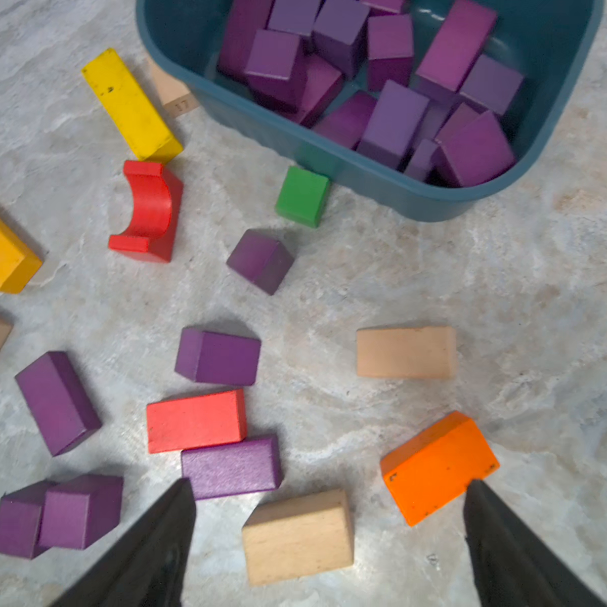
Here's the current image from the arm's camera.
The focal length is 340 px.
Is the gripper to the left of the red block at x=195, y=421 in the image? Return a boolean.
false
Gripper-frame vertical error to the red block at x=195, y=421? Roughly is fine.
It's 7 centimeters down.
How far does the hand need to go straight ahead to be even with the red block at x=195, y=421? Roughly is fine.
It's 10 centimeters.
